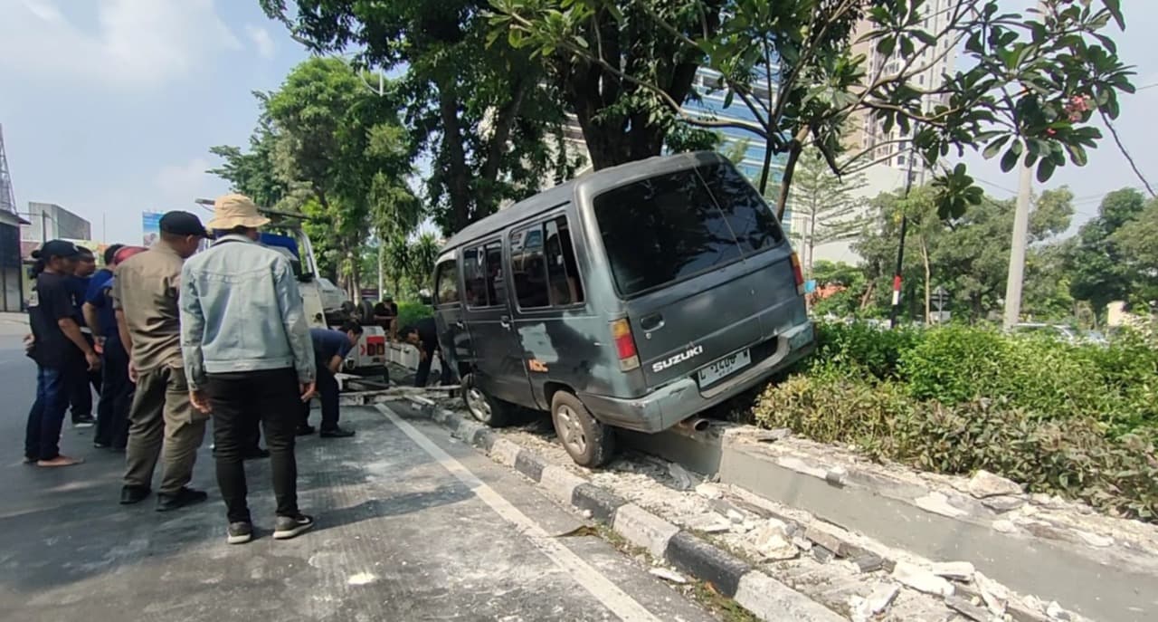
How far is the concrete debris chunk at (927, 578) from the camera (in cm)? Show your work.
Endpoints: (893, 568), (954, 592)
Physical span ≈ 28.1 cm
Apparent span = √((954 - 893)² + (592 - 568)²) = 66 px
Focal length ≈ 640 px
Distance from the camera = focal length · physical span / apparent span = 640 · 28.1 / 66 = 272.5 cm
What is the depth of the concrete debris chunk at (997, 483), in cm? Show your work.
Endpoints: (968, 492), (1021, 486)
Physical span ≈ 24.3 cm
Apparent span = √((1021 - 968)² + (492 - 486)²) = 53 px
Distance from the camera = focal length · physical span / apparent span = 640 · 24.3 / 53 = 293.4 cm
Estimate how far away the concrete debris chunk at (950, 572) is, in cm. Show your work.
Endpoints: (929, 564), (976, 572)
Physical span ≈ 20.5 cm
Apparent span = √((976 - 929)² + (572 - 564)²) = 48 px
Distance from the camera = focal length · physical span / apparent span = 640 · 20.5 / 48 = 273.3 cm
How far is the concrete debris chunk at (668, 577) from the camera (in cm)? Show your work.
Endpoints: (652, 568), (686, 584)
Physical span ≈ 18.5 cm
Apparent span = √((686 - 652)² + (584 - 568)²) = 38 px
Distance from the camera = focal length · physical span / apparent span = 640 · 18.5 / 38 = 311.6 cm
